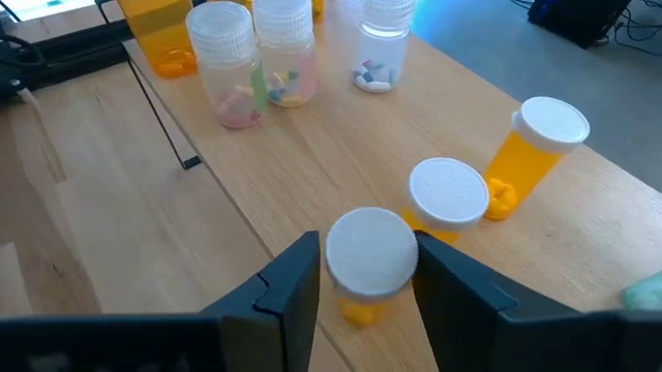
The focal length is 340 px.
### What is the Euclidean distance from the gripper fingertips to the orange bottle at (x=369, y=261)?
Approx. 1.8cm.

